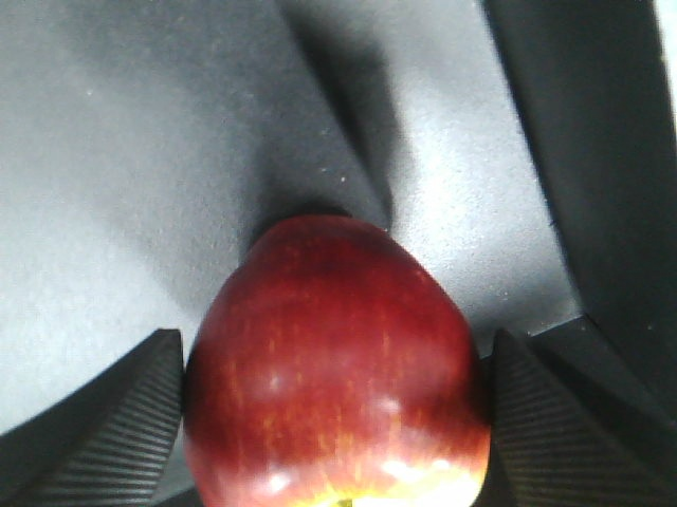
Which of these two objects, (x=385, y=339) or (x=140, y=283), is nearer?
(x=385, y=339)

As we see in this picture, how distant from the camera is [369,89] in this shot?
13.7cm

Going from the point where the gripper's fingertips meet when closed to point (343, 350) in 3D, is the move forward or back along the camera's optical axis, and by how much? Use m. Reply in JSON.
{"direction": "back", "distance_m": 0.023}

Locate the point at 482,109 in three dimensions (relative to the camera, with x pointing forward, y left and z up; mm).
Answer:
(142, -38, 35)

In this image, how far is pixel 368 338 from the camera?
98 mm

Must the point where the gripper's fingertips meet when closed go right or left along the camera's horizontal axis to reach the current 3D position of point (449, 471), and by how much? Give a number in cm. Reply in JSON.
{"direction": "right", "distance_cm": 2.0}

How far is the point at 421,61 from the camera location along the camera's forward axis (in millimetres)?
134

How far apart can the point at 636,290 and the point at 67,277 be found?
0.149 m

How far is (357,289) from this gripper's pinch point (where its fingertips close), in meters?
0.025

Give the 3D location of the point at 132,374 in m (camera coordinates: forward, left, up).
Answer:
(0.093, 0.036, -0.023)

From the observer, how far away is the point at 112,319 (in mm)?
152

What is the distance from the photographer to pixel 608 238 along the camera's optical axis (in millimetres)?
138

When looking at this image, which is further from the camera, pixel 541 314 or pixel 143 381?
pixel 541 314

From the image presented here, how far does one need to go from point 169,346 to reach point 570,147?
10.4 cm

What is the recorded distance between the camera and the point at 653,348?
0.474ft

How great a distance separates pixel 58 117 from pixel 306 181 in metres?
0.060

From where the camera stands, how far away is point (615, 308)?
16.1 centimetres

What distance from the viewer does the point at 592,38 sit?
0.099 m

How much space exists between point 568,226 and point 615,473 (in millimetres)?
104

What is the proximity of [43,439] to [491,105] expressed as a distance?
0.124 metres

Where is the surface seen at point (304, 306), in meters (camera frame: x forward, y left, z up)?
(0.102, 0.007, -0.013)

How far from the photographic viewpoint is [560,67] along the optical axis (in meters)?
0.116

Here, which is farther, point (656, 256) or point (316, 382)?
point (656, 256)

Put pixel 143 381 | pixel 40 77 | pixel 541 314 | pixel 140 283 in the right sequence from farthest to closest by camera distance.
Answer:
pixel 541 314
pixel 140 283
pixel 40 77
pixel 143 381

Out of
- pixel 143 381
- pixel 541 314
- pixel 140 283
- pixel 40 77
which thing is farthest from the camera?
pixel 541 314

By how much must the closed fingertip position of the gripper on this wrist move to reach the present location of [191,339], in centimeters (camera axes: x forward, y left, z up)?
(4.2, 4.5, 0.0)
